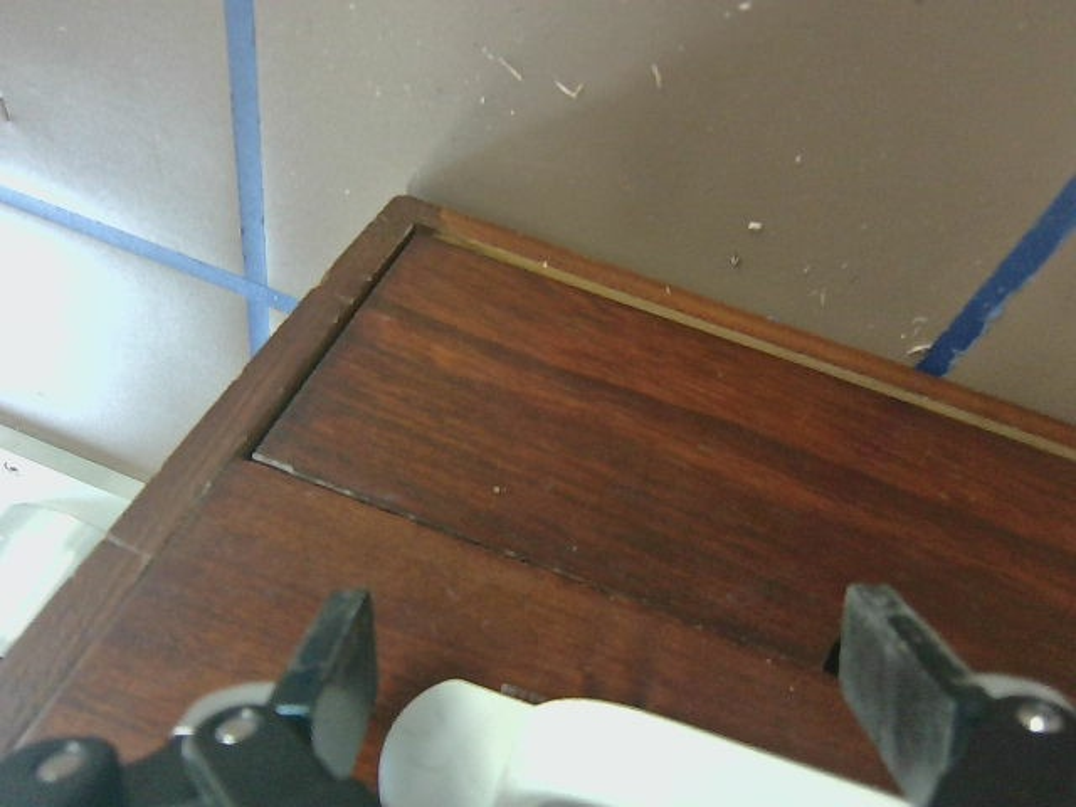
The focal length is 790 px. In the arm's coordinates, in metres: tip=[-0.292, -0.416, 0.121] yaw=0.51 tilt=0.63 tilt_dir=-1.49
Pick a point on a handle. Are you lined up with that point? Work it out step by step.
Handle: at (555, 747)
Spot straight below the gripper: (707, 255)
Error right in the picture: about -0.004 m
Error up in the picture: about -0.019 m
Picture right, in the arm's axes = (cos(yaw), sin(yaw)) = (cos(0.51), sin(0.51)) = (0.873, 0.488)
Picture up, in the arm's axes = (-sin(yaw), cos(yaw)) = (-0.488, 0.873)
Move = error right * picture right + error up * picture up = -0.004 * (0.873, 0.488) + (-0.019) * (-0.488, 0.873) = (0.006, -0.019) m
New position = tip + move = (-0.292, -0.416) + (0.006, -0.019) = (-0.286, -0.435) m
Length of the move = sqrt(0.006^2 + (-0.019)^2) = 0.01992 m
Lined up (within 0.02 m)? 0.01992 < 0.02, so yes
